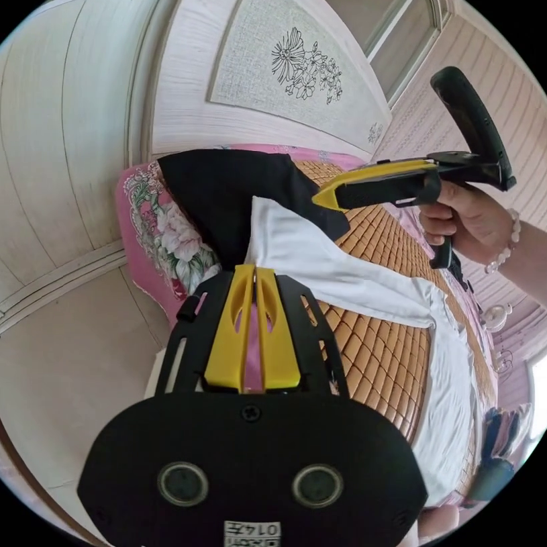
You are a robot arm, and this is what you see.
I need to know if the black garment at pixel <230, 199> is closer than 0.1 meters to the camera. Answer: no
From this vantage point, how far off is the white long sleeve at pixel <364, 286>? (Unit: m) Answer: 0.355 meters
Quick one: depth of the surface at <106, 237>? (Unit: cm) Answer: 54.3 centimeters
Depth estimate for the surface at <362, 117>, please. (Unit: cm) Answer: 85.4 centimeters
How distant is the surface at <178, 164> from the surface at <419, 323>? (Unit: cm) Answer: 66.0 centimeters
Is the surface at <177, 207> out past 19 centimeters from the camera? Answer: yes
